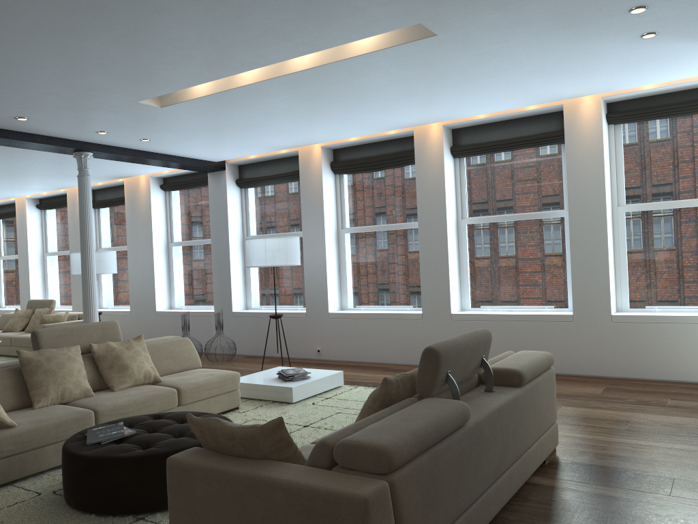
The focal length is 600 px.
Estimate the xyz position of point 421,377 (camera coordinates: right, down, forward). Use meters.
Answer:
(0.36, 0.58, 3.02)

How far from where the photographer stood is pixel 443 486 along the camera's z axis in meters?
2.56

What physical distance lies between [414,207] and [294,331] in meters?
2.52

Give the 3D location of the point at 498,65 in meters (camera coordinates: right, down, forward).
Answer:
(1.28, -1.68, 5.19)

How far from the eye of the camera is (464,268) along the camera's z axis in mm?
7704

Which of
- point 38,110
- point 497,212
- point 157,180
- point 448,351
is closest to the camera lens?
point 448,351

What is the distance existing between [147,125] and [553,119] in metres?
4.62

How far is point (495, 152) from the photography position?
738cm

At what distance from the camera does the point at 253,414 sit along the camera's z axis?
18.2 ft

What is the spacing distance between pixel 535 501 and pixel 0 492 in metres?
3.29

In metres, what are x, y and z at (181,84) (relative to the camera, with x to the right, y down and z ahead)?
(-1.47, -1.55, 5.31)

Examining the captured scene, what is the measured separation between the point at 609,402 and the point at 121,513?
13.7 feet

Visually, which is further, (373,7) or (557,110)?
(557,110)

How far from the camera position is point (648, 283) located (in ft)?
21.6

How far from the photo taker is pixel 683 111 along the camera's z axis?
20.5ft

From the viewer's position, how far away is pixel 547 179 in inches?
282

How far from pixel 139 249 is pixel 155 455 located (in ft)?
25.5

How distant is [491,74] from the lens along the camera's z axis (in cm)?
542

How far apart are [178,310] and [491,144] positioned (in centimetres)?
590

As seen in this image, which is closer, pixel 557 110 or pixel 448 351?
pixel 448 351

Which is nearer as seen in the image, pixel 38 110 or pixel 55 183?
pixel 38 110

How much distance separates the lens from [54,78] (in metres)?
4.97

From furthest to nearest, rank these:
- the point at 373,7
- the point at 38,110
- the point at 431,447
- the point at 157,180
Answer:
the point at 157,180 → the point at 38,110 → the point at 373,7 → the point at 431,447
